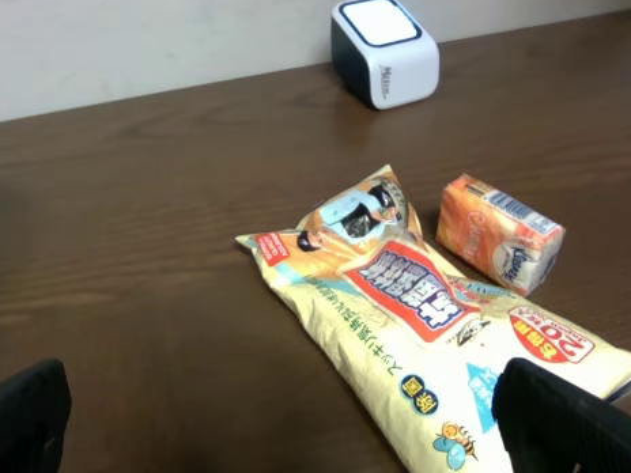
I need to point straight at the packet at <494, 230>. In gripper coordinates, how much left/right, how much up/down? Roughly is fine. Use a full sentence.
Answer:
The sideways and vertical offset from the gripper's axis to the packet at <494, 230> is 0.14 m right and 0.05 m down.
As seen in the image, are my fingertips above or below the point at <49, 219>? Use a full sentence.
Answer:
The fingertips appear below the point at <49, 219> in the image.
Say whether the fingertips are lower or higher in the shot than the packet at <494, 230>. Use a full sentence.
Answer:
In the shot, the fingertips appear lower than the packet at <494, 230>.
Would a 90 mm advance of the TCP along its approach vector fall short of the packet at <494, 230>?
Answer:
Yes.
